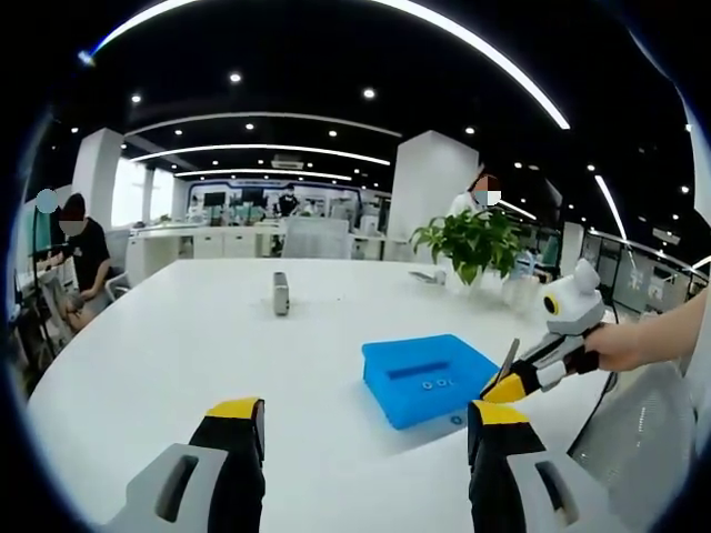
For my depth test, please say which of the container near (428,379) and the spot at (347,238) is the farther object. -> The spot at (347,238).
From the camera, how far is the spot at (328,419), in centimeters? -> Roughly 23.9 centimeters.
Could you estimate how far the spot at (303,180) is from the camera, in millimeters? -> Roughly 4646 millimeters.
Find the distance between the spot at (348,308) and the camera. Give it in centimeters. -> Roughly 58.1 centimeters.
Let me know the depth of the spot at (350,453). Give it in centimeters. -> Roughly 19.6 centimeters.
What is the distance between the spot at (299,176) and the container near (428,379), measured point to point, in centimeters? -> Roughly 528.1 centimeters.
